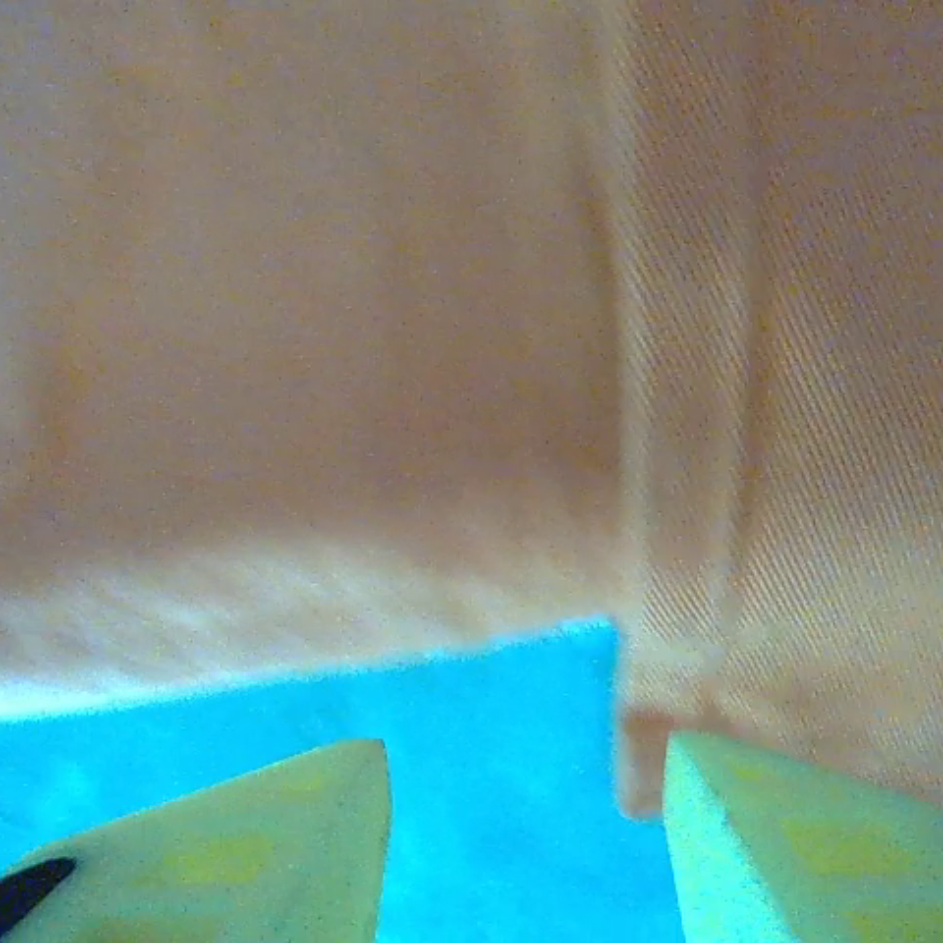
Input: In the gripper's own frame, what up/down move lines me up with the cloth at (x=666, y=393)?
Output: 2.4 cm up
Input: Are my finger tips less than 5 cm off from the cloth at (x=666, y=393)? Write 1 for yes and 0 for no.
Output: 0
